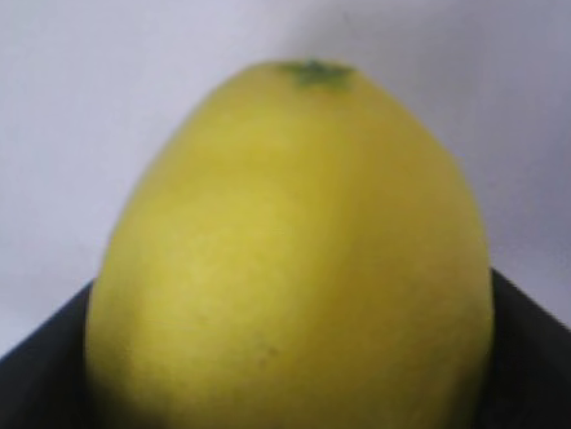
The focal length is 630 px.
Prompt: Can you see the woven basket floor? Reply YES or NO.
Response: NO

Prompt: How far away does pixel (297, 168) sit from the point where this was shot?
Response: Approximately 7.9 centimetres

Prompt: Which is at less depth: pixel (499, 257) or pixel (87, 345)?
Response: Pixel (87, 345)

Prompt: What's the range from the camera to the lemon seen at (293, 308)? Not visible? Then just say unknown.
Response: Approximately 7.5 centimetres

